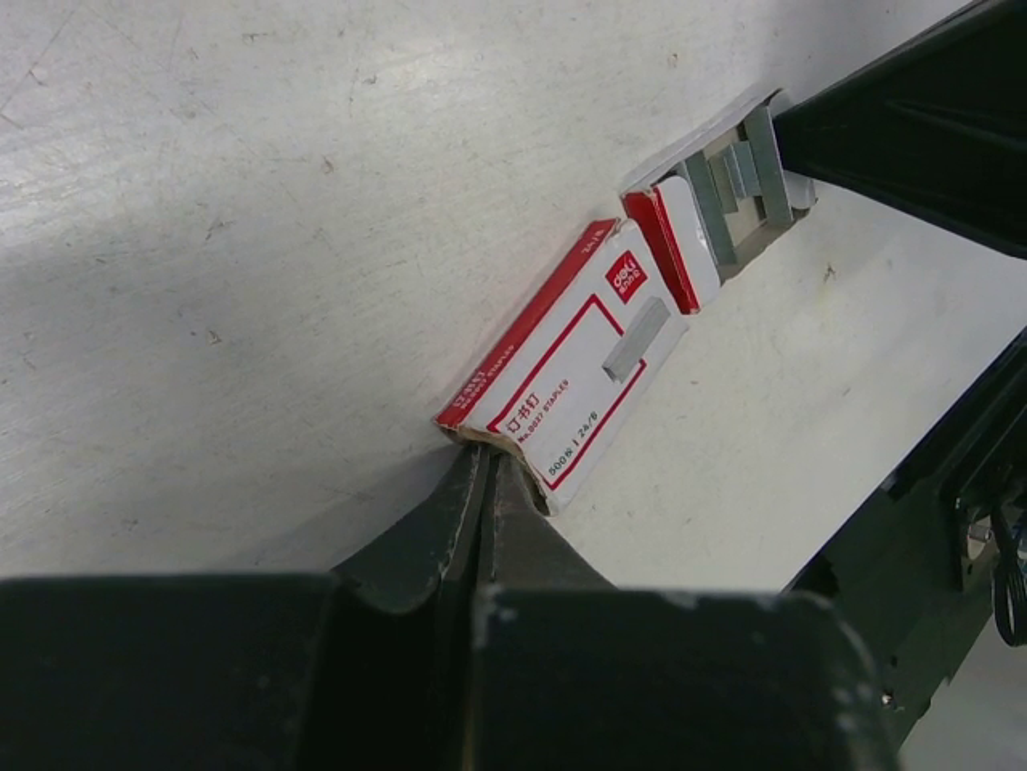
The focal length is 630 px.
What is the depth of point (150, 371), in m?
0.11
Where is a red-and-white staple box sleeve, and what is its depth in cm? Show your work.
Position in the image: (665, 212)
Edges: (651, 186), (708, 301)
Size in pixels = sqrt((708 - 651)^2 + (301 - 186)^2) = 128 px
True size ≈ 3.6 cm
Depth = focal length * true size / size in pixels = 630 * 3.6 / 128 = 17.7 cm
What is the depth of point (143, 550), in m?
0.11
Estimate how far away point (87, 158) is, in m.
0.10
